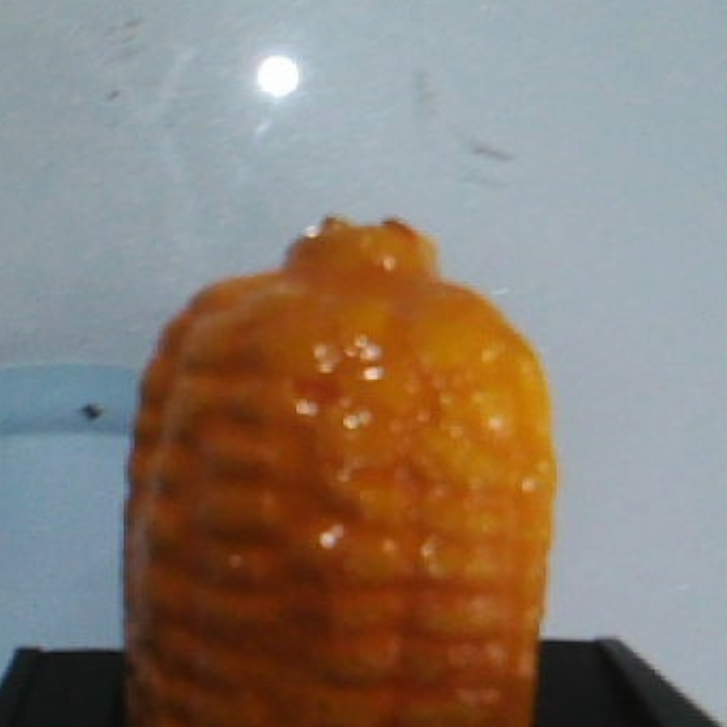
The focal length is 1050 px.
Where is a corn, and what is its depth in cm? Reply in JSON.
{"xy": [344, 459], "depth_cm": 8.4}
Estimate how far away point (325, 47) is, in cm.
25.8
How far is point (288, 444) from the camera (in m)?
0.09
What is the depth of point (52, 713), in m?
0.10
